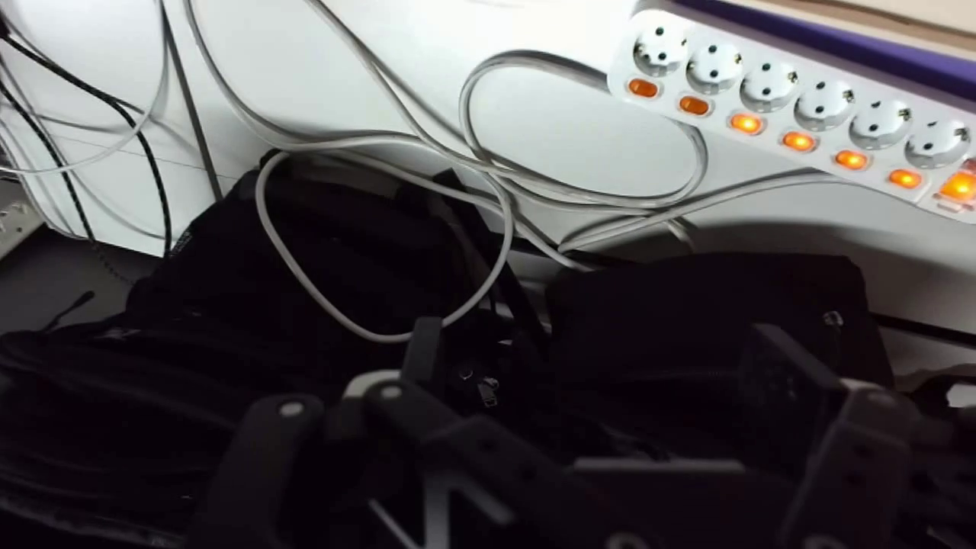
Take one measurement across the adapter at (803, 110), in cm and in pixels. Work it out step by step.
Real size ≈ 7.5 cm
Opposite edges: (787, 159), (821, 61)
Apparent size = √((821 − 787)² + (159 − 61)²) = 104 px
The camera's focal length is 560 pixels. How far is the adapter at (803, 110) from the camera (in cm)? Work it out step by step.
Depth = focal length × real size ÷ apparent size = 560 × 7.5 ÷ 104 = 40.4 cm
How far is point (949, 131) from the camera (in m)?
0.41
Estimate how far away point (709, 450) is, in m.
0.44
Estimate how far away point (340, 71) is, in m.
0.55
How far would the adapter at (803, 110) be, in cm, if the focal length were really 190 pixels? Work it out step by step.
Depth = focal length × real size ÷ apparent size = 190 × 7.5 ÷ 104 = 13.7 cm
